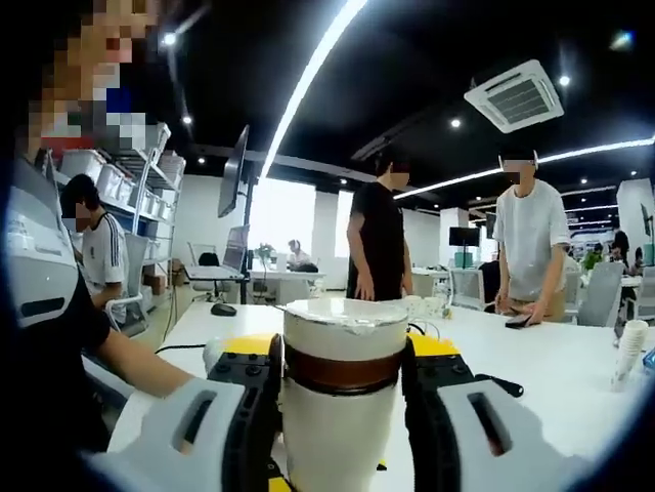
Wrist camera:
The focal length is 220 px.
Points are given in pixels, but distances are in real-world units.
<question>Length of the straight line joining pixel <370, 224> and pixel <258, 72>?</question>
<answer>Around 2.24 meters</answer>
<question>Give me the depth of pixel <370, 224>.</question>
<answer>Around 1.17 meters</answer>
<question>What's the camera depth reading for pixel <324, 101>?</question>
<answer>Around 2.46 meters</answer>
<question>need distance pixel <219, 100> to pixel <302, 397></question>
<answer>Around 3.32 meters</answer>
